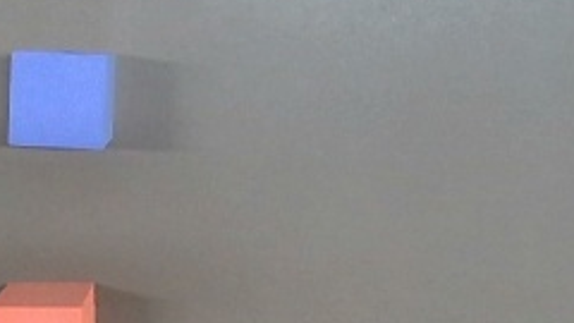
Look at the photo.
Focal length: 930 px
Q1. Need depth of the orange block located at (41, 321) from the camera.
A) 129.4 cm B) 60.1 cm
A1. B)

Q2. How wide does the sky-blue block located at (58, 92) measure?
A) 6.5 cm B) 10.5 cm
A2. A)

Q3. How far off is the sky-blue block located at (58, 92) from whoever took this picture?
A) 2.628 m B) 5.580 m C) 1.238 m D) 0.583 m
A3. D)

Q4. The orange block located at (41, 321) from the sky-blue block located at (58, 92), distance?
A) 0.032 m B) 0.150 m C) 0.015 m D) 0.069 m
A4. B)

